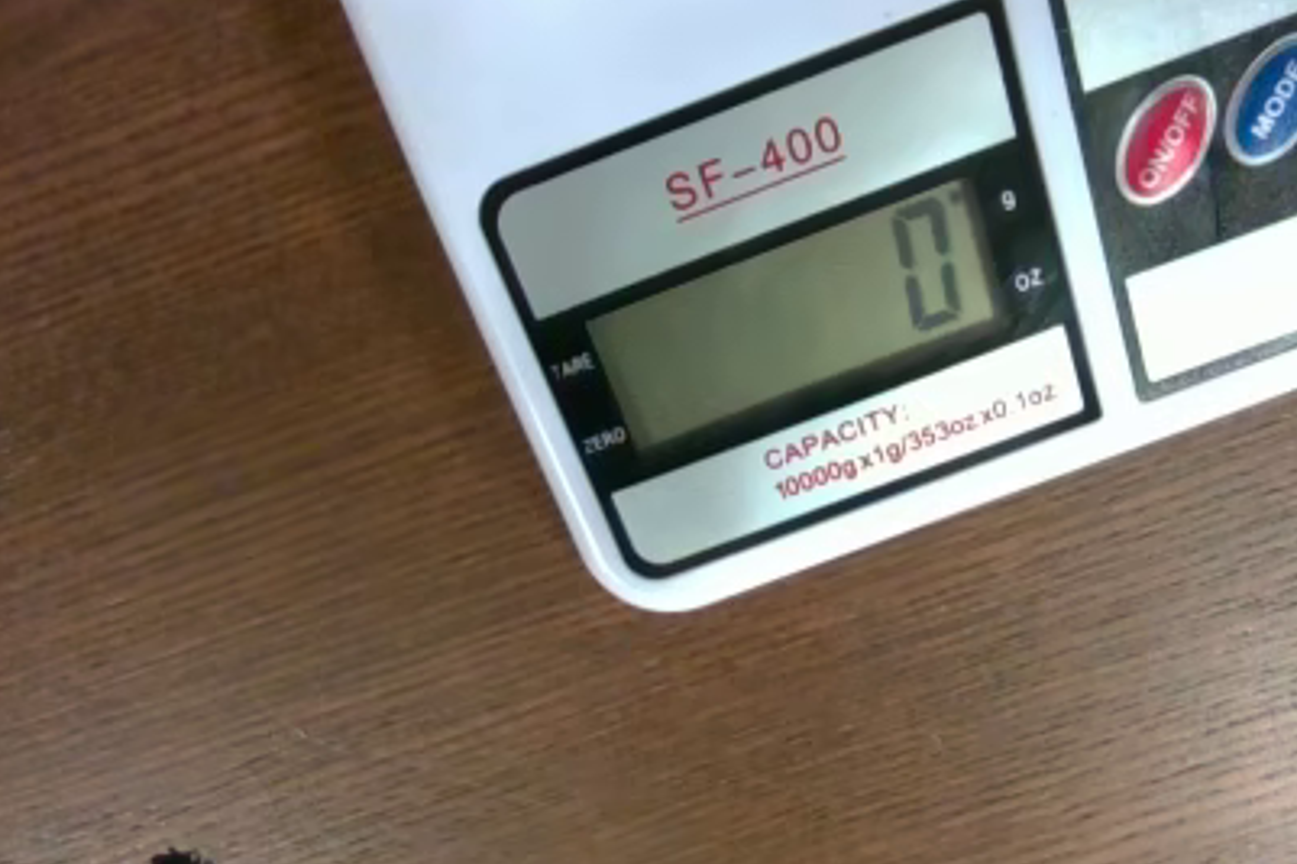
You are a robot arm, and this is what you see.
What's the red button at pixel <1169, 134>'s width (inches)? -> ~0.4 inches
What's the camera depth reading for the red button at pixel <1169, 134> (inches)? -> ~5.3 inches
What's the as-the-crow-flies distance from the red button at pixel <1169, 134> to the scale at pixel <904, 237> (inches)? -> ~1.4 inches
